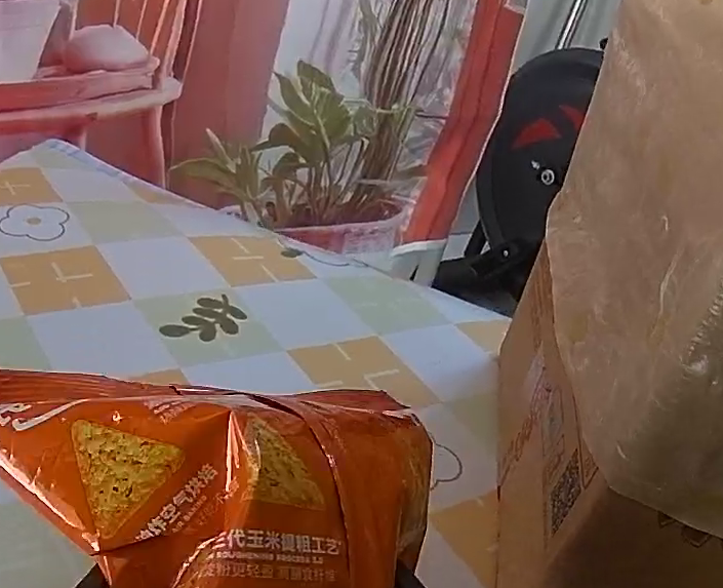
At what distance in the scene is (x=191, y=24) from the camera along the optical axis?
73.9 centimetres

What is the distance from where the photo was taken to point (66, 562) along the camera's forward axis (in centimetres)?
23.1

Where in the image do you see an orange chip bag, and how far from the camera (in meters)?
[252,501], 0.119 meters

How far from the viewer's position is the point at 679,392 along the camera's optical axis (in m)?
0.176

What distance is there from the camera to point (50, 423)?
12.9 centimetres

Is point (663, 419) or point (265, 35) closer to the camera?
point (663, 419)

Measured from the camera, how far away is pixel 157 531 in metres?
0.119

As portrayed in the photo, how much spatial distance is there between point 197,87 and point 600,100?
0.569 metres

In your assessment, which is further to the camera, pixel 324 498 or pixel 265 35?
pixel 265 35

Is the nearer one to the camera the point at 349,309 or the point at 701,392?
the point at 701,392

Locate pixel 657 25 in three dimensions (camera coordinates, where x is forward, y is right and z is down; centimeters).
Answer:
(22.8, 9.8, -8.9)

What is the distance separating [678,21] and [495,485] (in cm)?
20.5

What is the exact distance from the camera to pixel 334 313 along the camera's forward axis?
402 millimetres

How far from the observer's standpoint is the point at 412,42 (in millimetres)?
925

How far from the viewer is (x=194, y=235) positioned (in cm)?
43.1

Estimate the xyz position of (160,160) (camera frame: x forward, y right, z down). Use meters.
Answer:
(0.809, -0.215, -0.149)

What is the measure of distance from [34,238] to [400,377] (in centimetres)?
20.9

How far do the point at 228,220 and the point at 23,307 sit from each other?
157mm
